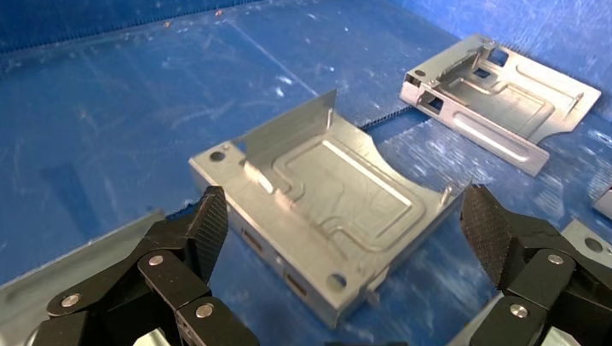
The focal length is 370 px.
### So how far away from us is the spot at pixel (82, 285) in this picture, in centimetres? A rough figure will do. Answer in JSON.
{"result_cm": 10}

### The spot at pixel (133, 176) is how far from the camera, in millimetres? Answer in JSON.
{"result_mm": 222}

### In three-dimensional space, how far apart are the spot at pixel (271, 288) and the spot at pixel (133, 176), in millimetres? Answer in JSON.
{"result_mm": 110}

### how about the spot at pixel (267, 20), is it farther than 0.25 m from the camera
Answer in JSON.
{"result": true}

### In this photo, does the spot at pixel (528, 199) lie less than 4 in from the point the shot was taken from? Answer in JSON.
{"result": false}

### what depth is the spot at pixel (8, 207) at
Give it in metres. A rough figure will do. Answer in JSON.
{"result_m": 0.20}

